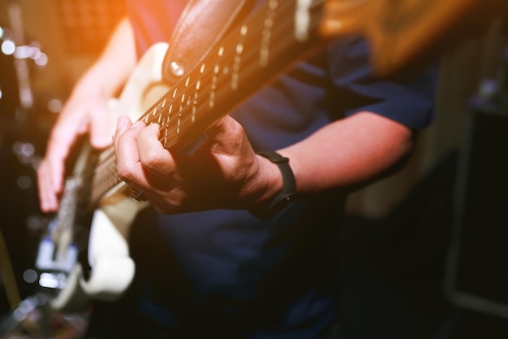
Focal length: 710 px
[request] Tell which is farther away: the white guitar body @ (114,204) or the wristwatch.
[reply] The white guitar body
